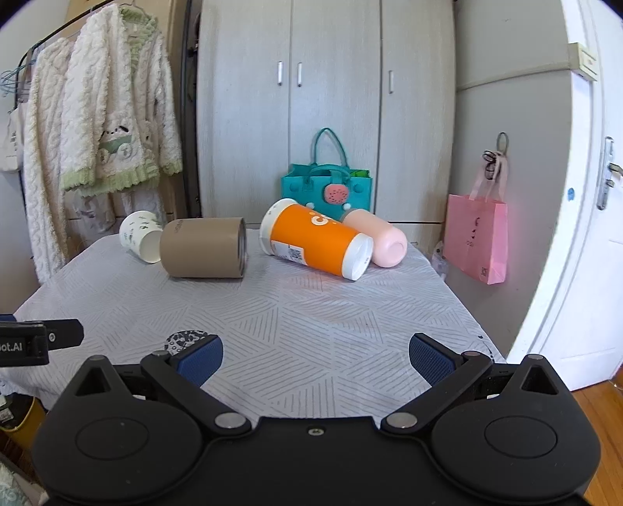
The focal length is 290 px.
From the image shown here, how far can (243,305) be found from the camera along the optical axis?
0.305m

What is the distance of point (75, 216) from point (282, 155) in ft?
3.622

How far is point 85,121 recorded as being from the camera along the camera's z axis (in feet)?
1.641

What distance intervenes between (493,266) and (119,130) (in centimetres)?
119.6

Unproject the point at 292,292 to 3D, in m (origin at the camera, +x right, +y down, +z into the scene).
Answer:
(-0.026, 0.023, 0.337)

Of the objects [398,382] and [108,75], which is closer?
[398,382]

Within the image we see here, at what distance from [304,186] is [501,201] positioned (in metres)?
0.640

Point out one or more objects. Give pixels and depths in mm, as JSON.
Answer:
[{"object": "grey patterned cloth", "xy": [311, 312], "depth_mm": 304}, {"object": "pink paper bag", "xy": [477, 236], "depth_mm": 860}, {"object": "pink cup", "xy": [379, 238], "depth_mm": 385}, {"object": "tan cup", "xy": [203, 248], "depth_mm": 320}, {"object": "teal felt bag", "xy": [327, 187], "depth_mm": 891}]

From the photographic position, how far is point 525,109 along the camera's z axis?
60.7 cm

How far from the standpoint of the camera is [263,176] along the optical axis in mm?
1056

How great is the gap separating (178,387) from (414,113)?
4.047ft

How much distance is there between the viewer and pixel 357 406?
19.6 cm

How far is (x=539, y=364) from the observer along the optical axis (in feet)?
0.222

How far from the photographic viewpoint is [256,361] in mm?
235

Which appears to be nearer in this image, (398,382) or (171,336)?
(398,382)

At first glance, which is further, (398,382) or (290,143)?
(290,143)

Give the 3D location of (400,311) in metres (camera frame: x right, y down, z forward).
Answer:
(0.095, 0.042, 0.311)

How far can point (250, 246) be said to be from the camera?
45.6 centimetres
